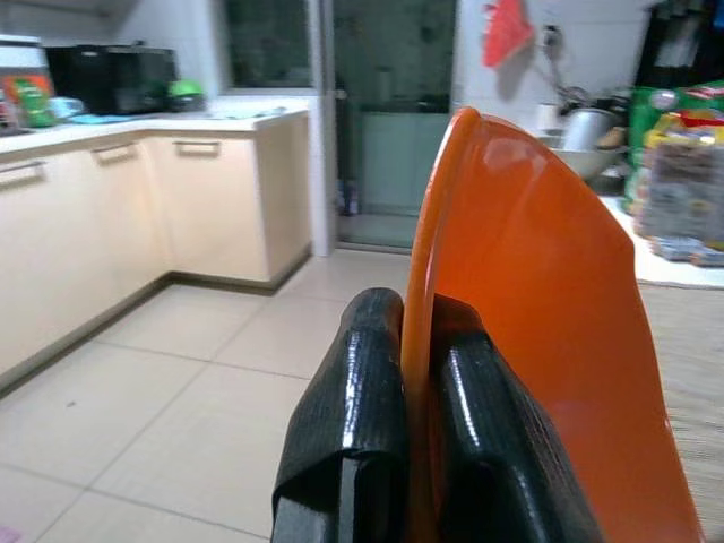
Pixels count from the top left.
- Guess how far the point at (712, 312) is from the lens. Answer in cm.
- ~37.4 cm
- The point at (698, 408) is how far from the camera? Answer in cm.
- ~27.0 cm
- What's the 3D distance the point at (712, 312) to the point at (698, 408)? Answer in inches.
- ~5.7 in
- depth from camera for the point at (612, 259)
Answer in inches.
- ~7.3 in
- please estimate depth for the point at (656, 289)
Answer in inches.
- ~16.3 in
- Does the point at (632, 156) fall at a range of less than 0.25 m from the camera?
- no
